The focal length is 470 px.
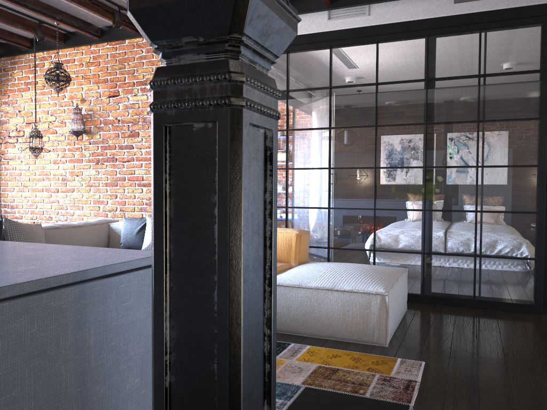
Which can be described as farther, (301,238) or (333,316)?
(301,238)

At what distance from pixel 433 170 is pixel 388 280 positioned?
4.21 feet

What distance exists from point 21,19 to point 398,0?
3710 millimetres

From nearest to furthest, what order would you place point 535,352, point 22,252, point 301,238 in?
point 22,252 < point 535,352 < point 301,238

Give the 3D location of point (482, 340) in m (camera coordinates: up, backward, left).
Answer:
(-0.87, -3.13, -1.38)

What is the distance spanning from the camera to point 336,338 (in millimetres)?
3105

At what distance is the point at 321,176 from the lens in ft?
14.7

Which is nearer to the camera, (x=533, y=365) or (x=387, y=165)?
(x=533, y=365)

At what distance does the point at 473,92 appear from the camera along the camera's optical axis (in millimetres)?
3940

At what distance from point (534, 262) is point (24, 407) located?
13.0 ft

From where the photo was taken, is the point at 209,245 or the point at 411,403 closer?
the point at 209,245

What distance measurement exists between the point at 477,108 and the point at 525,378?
7.48 ft

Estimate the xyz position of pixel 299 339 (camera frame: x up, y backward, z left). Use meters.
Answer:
(-0.87, -3.12, -0.17)

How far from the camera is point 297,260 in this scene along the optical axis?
401cm

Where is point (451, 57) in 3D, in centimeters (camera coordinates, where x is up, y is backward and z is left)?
(127, -399, -150)

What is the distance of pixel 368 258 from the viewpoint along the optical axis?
432 centimetres

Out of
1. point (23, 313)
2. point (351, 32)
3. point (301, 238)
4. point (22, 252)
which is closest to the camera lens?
point (23, 313)

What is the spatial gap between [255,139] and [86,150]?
5076 millimetres

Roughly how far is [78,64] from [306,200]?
9.97ft

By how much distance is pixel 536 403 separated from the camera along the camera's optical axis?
220cm

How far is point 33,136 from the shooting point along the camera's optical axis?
17.0 feet

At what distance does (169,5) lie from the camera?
64 cm

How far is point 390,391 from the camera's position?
7.53 feet
